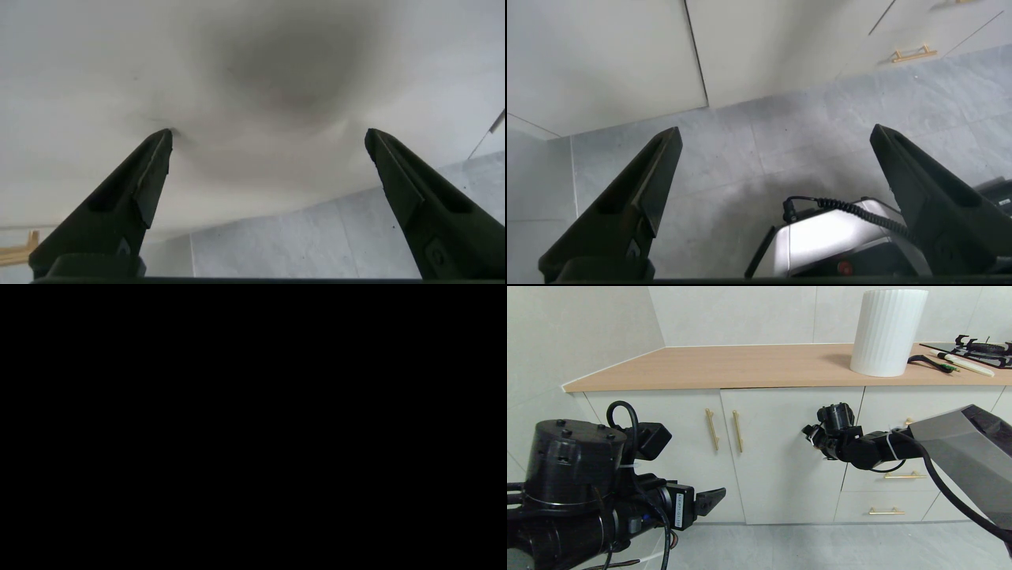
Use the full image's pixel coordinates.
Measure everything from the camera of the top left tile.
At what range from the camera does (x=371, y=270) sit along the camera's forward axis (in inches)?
23.47

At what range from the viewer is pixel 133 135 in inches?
5.73

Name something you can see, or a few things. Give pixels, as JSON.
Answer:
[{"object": "white panel", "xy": [261, 71]}]

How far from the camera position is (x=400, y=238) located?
1.892 feet

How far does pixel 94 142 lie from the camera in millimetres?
147
